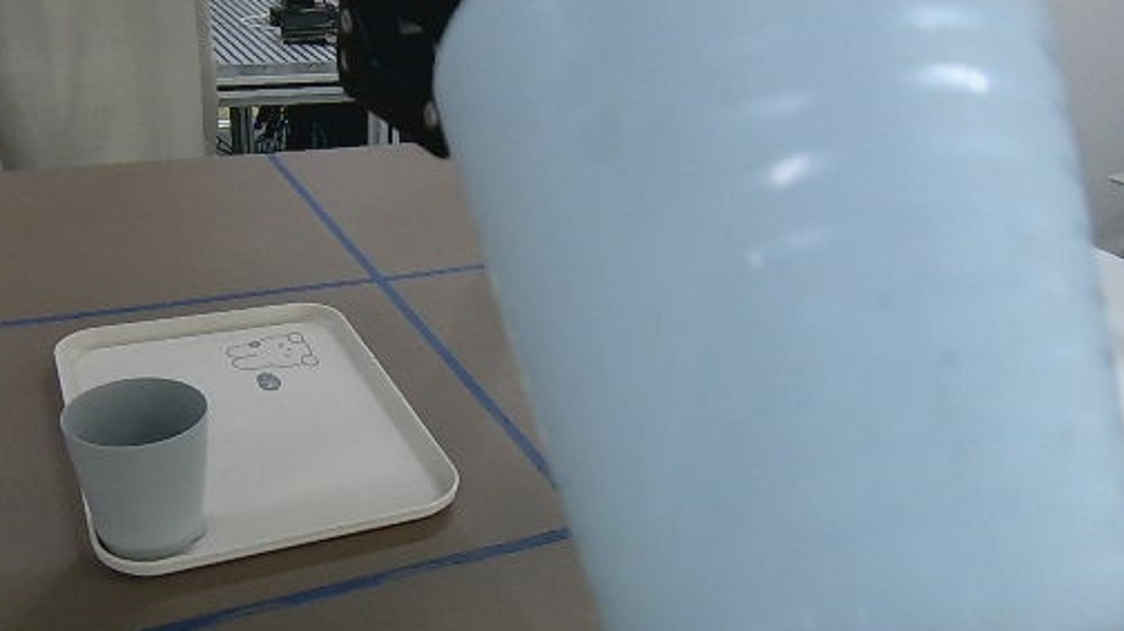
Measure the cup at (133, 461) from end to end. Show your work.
Actual size ≈ 10.1 cm
Edges: (133, 380), (133, 558)
Apparent size = 558 - 380 = 178 px
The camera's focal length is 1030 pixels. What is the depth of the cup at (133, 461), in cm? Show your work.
Distance = focal length · actual size / apparent size = 1030 · 10.1 / 178 = 58.4 cm
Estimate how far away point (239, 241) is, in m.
1.006
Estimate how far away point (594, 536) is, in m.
0.172
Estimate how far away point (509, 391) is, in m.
0.786
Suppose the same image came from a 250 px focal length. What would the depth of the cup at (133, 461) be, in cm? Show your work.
Distance = focal length · actual size / apparent size = 250 · 10.1 / 178 = 14.2 cm
